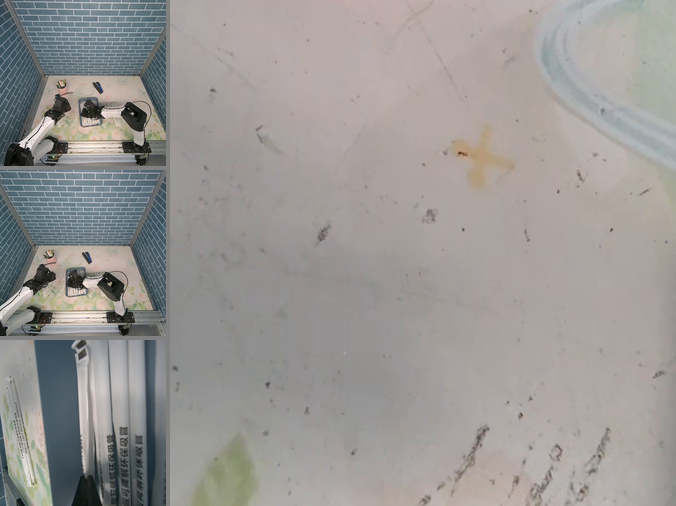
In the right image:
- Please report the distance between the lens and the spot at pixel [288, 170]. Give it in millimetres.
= 221
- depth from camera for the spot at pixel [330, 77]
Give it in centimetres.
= 23.2
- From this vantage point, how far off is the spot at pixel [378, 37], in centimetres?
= 23.9
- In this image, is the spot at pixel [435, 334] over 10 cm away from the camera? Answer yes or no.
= Yes.
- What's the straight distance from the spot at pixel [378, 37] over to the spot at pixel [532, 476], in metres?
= 0.152
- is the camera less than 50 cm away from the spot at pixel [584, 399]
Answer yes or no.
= Yes.
